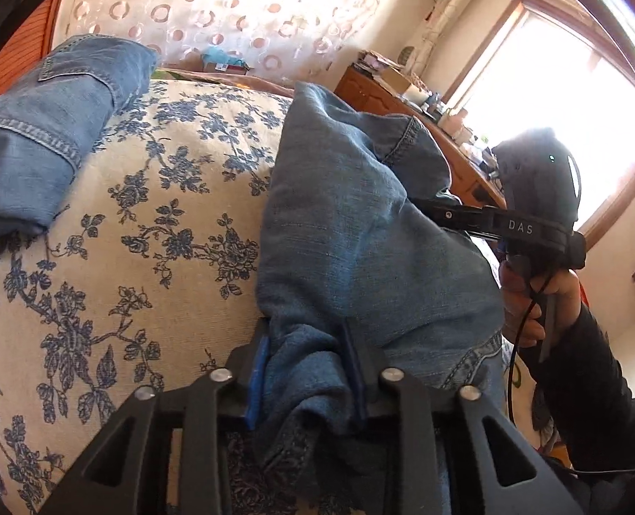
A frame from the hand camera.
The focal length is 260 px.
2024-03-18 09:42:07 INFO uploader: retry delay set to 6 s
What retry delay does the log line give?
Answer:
The retry delay is 6 s.
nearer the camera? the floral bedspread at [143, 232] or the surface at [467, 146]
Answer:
Closer: the floral bedspread at [143, 232]
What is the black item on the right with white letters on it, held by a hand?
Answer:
It is a hand-held gripper device marked "DAS".
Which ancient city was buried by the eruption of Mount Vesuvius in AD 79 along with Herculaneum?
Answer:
Pompeii was buried along with Herculaneum.
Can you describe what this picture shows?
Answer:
Black gripper jaws are holding folded blue denim on a bed with a floral cover, while a person's hand holds another black gripper device on the right, near a bright window.
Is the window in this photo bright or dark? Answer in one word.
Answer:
Bright
